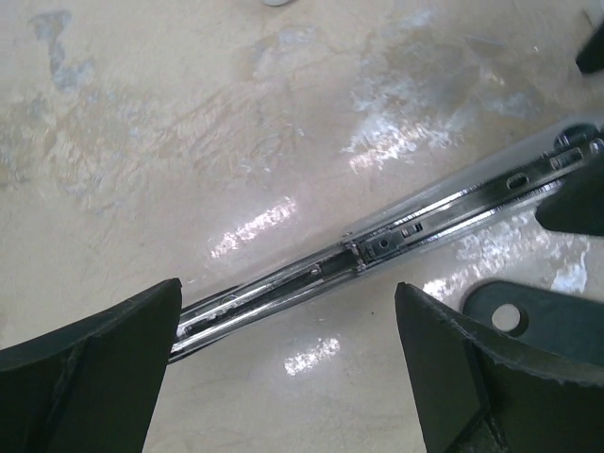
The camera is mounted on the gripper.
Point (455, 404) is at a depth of 3.5 inches.
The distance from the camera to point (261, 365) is 9.3 inches.
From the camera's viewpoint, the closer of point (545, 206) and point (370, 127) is point (545, 206).
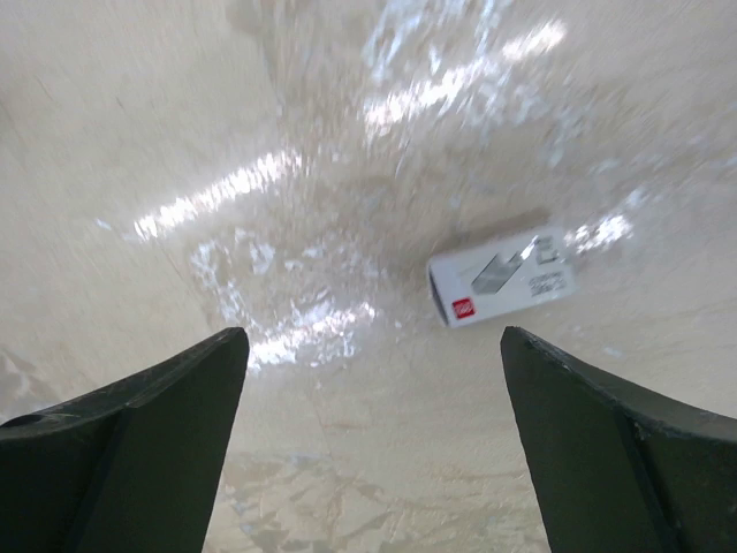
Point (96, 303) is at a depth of 9.8 inches.
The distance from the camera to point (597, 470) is 3.4 inches.
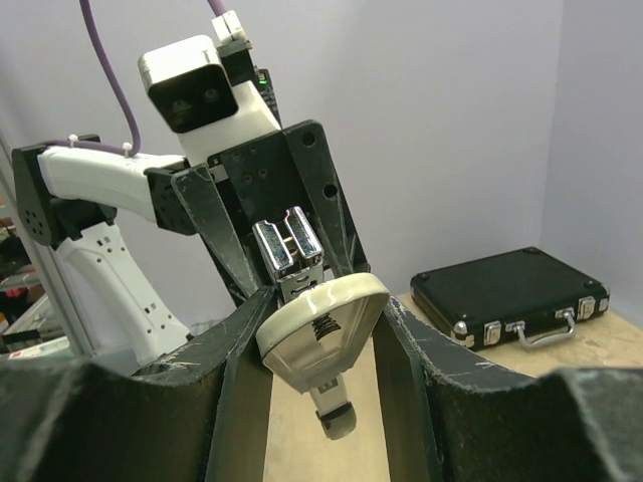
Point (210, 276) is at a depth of 32.3 inches.
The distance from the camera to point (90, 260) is 19.0 inches.
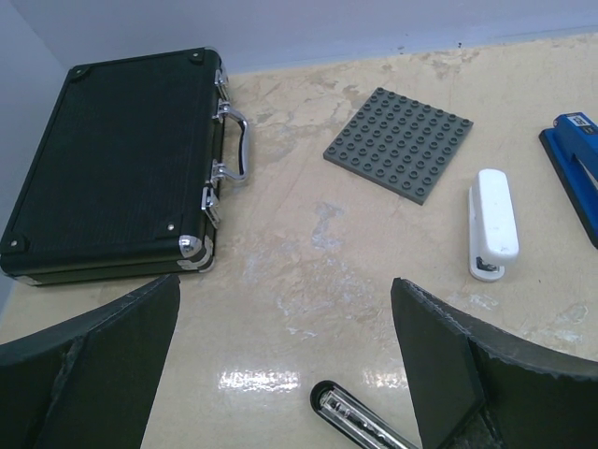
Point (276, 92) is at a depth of 19.6 inches.
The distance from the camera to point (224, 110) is 17.1 inches.
